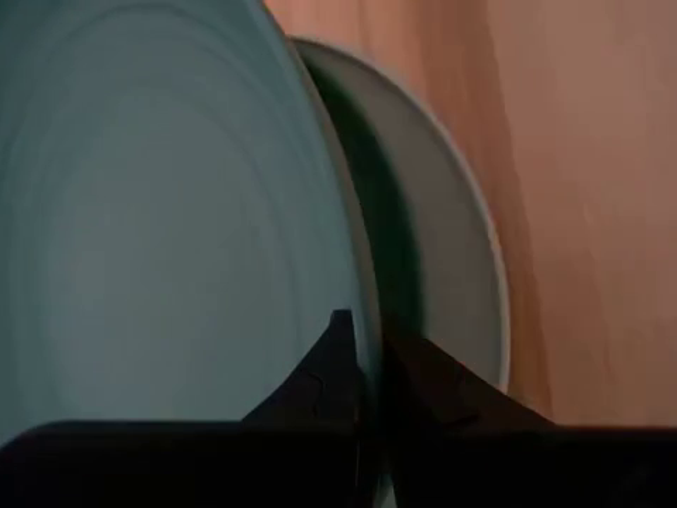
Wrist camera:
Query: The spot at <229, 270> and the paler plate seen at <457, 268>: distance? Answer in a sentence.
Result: Measured point to point, the spot at <229, 270> and the paler plate seen at <457, 268> are 0.078m apart.
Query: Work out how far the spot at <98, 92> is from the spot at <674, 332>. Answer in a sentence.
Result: The segment joining the spot at <98, 92> and the spot at <674, 332> has a length of 0.212m.
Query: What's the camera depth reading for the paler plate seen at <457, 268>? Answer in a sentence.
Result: The range from the camera to the paler plate seen at <457, 268> is 0.159m.
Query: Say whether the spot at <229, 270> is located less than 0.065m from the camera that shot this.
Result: no
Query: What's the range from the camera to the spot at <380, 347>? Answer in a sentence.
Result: From where the picture was taken, the spot at <380, 347> is about 0.089m away.
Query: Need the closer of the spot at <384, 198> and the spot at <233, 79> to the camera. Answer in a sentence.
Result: Depth-wise, of the spot at <384, 198> and the spot at <233, 79>, the nearer is the spot at <233, 79>.
